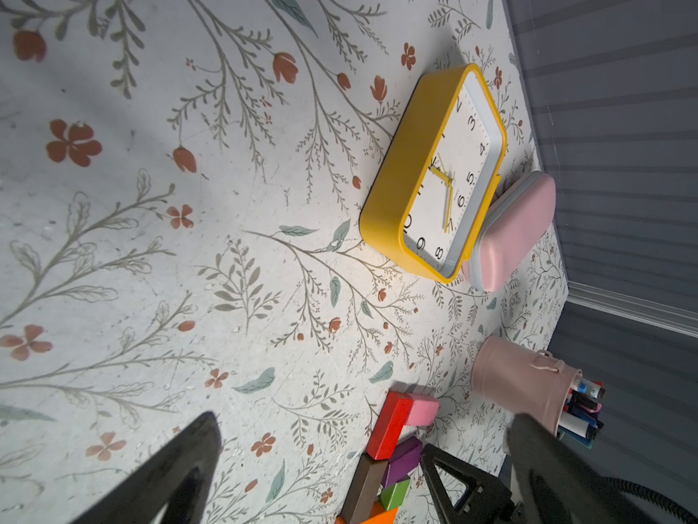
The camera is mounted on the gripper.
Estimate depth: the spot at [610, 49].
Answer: Approximately 11.8 inches.
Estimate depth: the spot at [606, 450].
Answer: Approximately 22.5 inches.
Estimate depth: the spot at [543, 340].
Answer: Approximately 24.8 inches.
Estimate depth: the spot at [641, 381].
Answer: Approximately 23.0 inches.
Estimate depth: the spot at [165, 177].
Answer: Approximately 5.8 inches.
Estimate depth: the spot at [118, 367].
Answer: Approximately 6.0 inches.
